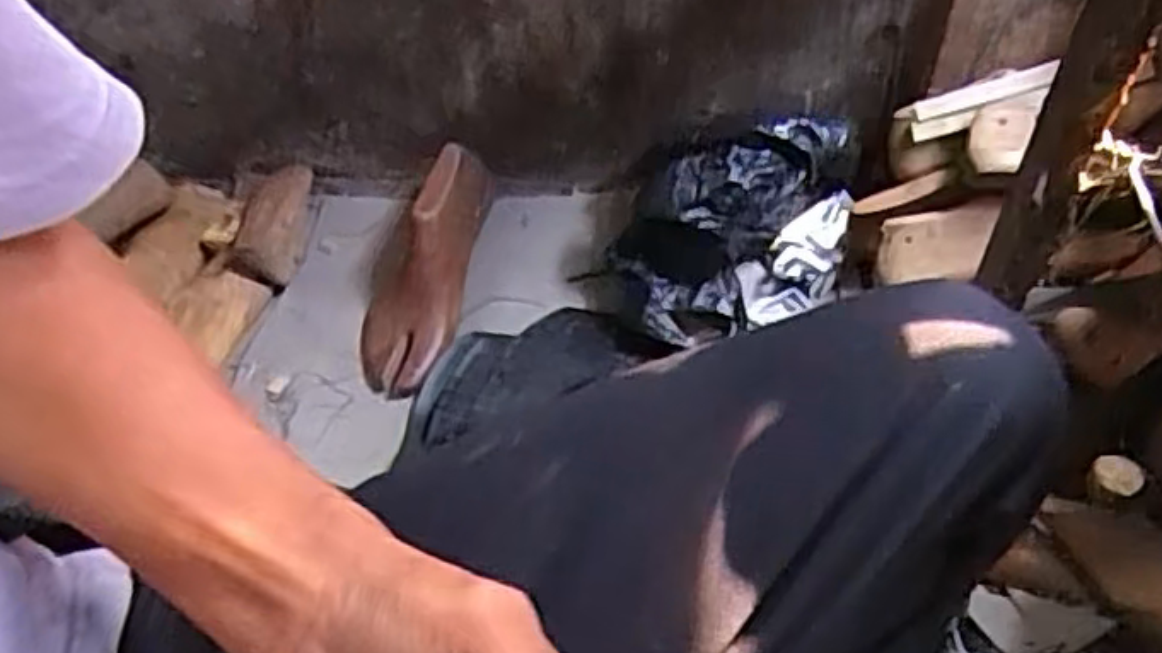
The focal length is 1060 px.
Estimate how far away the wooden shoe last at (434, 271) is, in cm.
94.6
